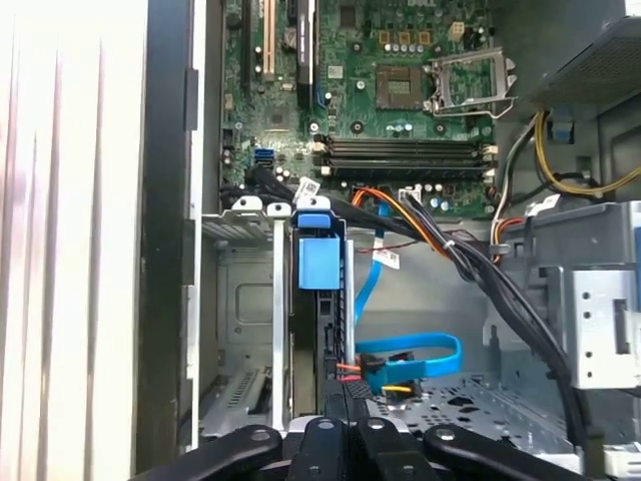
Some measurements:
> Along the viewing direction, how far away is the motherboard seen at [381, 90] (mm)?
Approx. 357 millimetres.
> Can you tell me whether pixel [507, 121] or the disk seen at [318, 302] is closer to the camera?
The disk seen at [318, 302].
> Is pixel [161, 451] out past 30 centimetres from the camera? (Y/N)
N.
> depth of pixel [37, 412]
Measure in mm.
Approx. 344 millimetres.
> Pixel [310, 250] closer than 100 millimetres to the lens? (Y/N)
N.
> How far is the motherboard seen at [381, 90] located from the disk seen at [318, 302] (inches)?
Approx. 9.2 inches.
